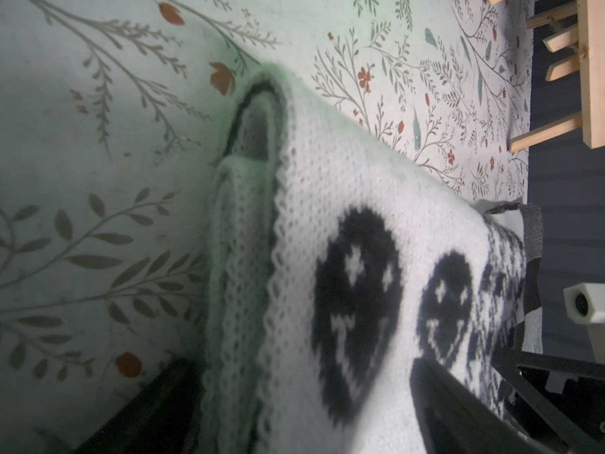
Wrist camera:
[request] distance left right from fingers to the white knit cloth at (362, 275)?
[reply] right 19 millimeters
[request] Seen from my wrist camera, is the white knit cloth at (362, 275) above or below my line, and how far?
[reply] up 40 millimeters
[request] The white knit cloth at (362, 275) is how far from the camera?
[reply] 79 millimeters
